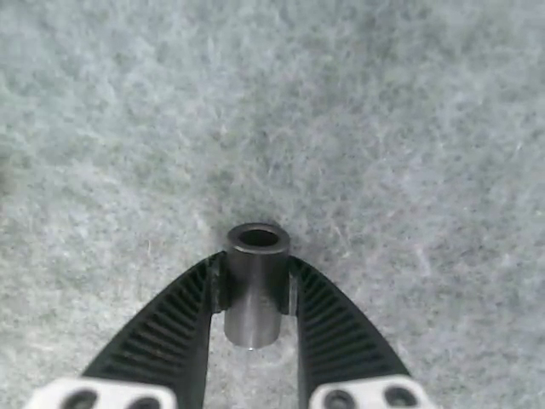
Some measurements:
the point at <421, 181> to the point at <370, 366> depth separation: 3.2 cm.
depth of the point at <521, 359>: 13.4 cm.
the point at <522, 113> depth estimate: 10.9 cm.
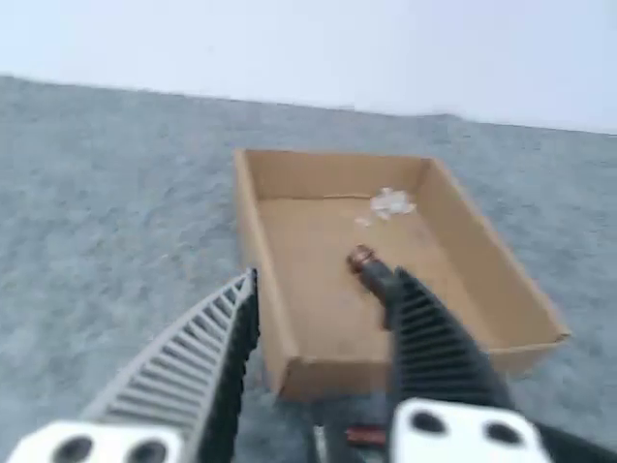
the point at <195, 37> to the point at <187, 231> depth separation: 11.0 cm.
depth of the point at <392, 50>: 48.9 cm.
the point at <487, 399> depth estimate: 8.2 cm.
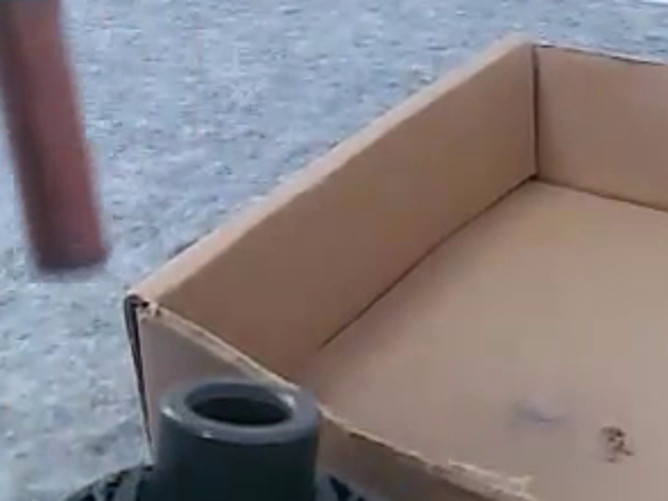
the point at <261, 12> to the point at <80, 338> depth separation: 21.5 cm.
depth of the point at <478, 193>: 31.0 cm.
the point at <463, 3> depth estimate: 48.6 cm.
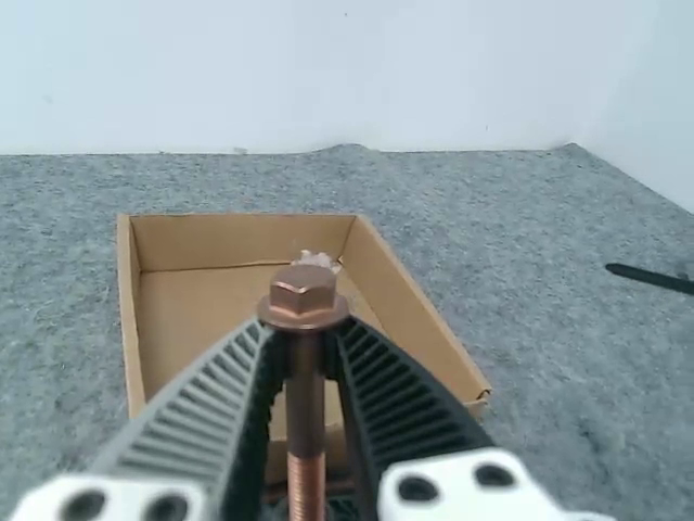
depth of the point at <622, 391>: 35.8 cm.
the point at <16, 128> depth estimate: 46.0 cm.
